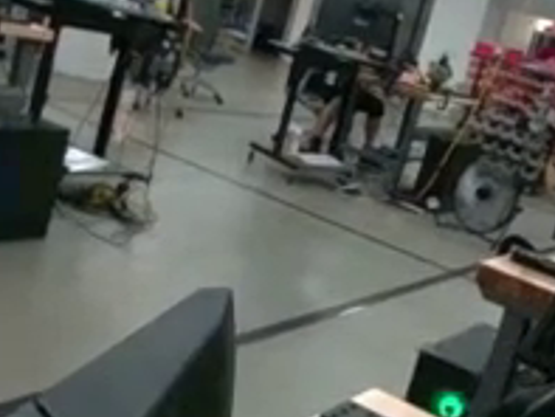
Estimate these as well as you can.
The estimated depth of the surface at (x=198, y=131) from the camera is 6.02 metres.
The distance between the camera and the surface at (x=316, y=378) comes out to 3.23 metres.
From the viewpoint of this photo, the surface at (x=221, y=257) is 4.39 metres away.
